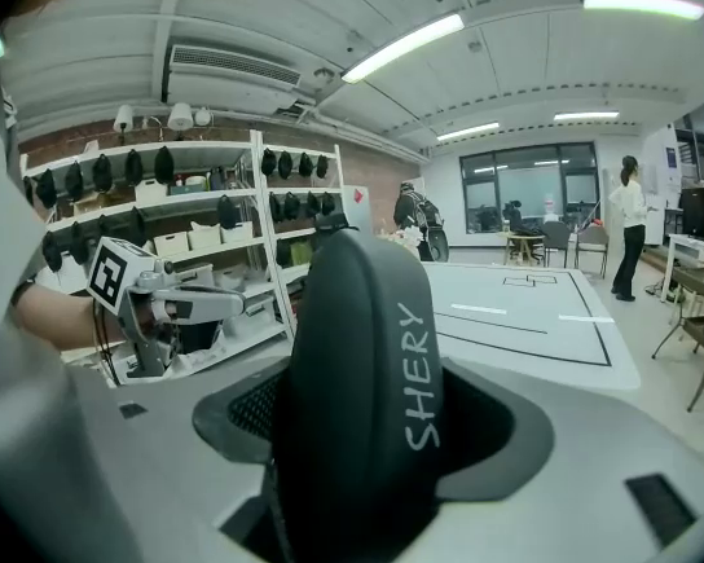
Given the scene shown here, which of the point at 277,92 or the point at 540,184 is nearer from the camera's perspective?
the point at 277,92

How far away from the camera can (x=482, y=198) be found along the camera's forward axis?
13.421ft

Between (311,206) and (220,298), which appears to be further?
(311,206)

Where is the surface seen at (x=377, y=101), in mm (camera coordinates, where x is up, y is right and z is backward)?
(2761, 334, -2273)

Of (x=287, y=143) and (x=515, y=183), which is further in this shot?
(x=515, y=183)

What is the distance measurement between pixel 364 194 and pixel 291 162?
112.8 cm

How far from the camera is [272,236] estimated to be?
5.575ft

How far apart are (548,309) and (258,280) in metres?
2.133

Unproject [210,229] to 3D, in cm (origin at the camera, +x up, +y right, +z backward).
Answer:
(39.3, -116.0, -138.5)

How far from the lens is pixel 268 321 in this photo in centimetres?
182.9

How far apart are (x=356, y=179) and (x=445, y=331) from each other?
3.406 meters

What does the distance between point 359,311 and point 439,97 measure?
12.317 ft

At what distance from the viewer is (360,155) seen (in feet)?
10.500

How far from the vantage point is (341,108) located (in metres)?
2.407

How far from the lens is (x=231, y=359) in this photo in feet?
5.483

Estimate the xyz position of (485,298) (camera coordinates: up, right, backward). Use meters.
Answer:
(-0.052, 0.354, -0.452)

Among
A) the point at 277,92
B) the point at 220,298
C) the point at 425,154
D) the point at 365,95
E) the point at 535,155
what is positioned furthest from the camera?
the point at 425,154

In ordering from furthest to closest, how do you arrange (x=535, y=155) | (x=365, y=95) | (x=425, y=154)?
(x=425, y=154) > (x=535, y=155) > (x=365, y=95)

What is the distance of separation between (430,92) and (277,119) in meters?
2.261

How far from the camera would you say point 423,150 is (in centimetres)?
436.7

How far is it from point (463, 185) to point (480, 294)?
5.242 meters

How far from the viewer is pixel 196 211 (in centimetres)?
163.1

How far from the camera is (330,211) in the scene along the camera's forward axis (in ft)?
6.717
